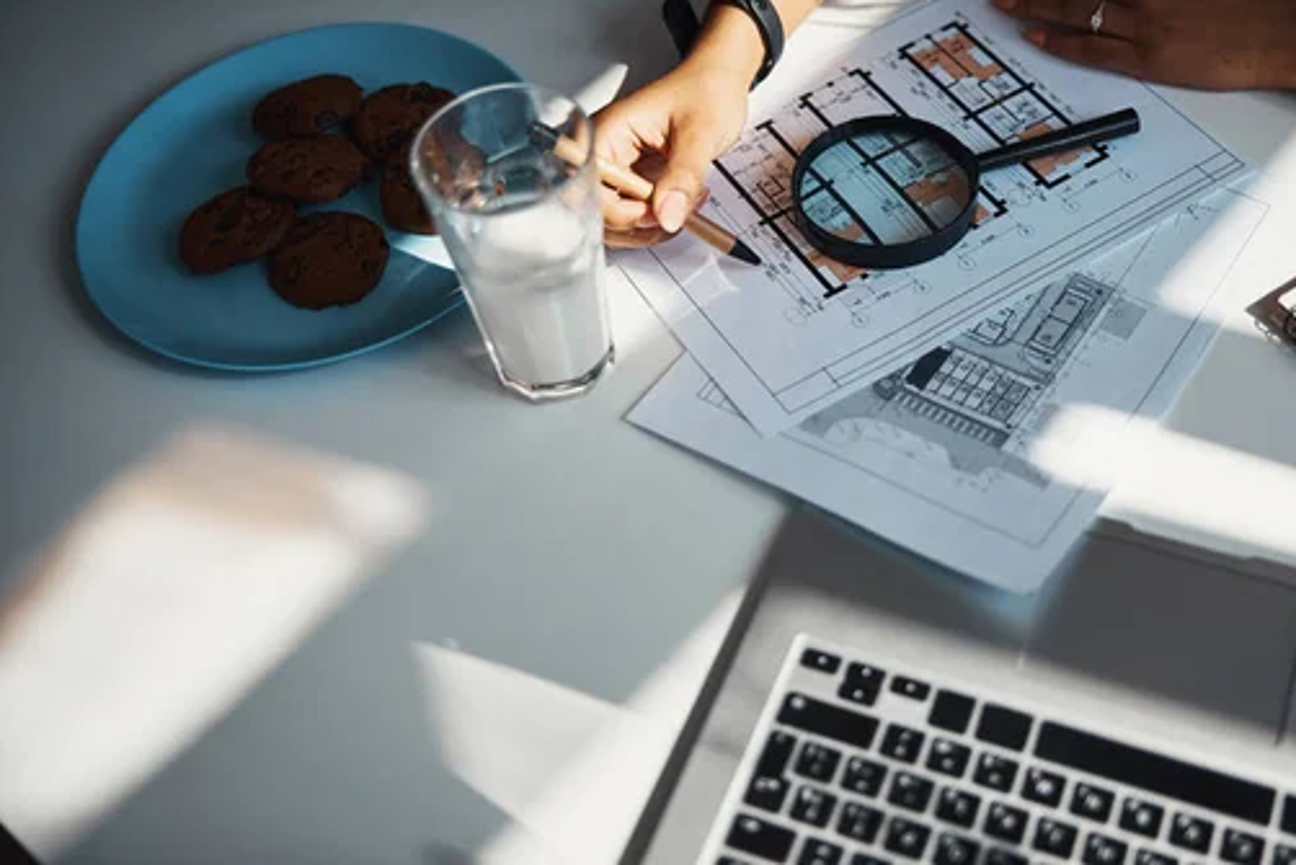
Figure out the length of the magnifying glass at (910, 184).
A) 6.7 inches B) 1.0 inches C) 1.8 inches D) 3.5 inches
Answer:
A) 6.7 inches
Planning a pinch grasp on the blue plate: how wide is it?
A) 1.9 inches B) 4.0 inches C) 0.9 inches D) 8.4 inches
Answer:
D) 8.4 inches
Give me the longest visible dimension of the glass of milk at (522, 231).
A) 5.4 inches B) 2.1 inches C) 3.3 inches D) 1.3 inches
Answer:
A) 5.4 inches
Does the glass of milk at (522, 231) have a width larger than 2 inches?
A) Yes B) No
Answer:
A) Yes
